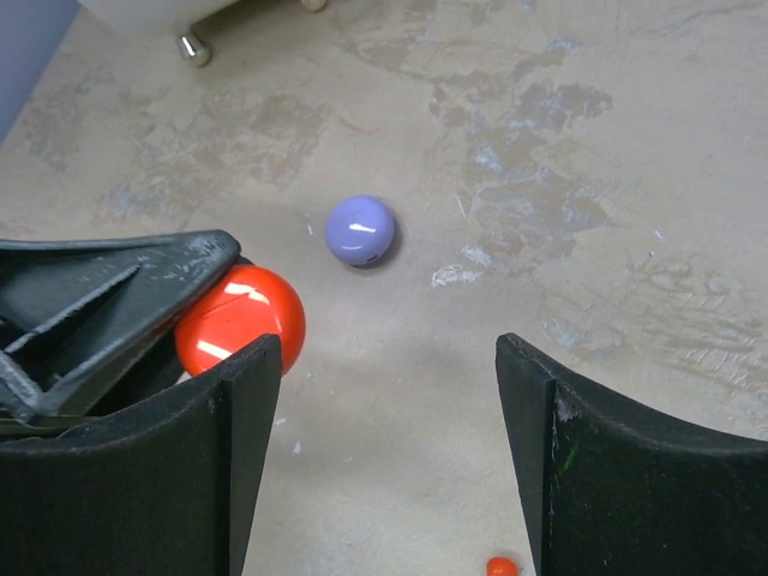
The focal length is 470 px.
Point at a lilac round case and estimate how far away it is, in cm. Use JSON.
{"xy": [361, 225], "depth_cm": 32.1}
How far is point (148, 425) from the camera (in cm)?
7.7
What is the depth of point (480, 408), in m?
0.283
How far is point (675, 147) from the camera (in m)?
0.292
